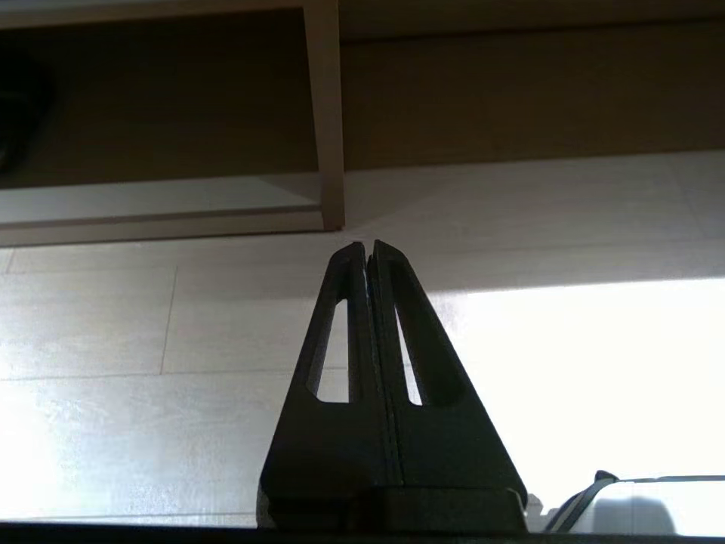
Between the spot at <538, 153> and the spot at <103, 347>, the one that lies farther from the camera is the spot at <538, 153>.
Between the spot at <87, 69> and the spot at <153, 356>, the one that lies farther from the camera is the spot at <87, 69>.
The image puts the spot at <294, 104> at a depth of 0.924 meters.
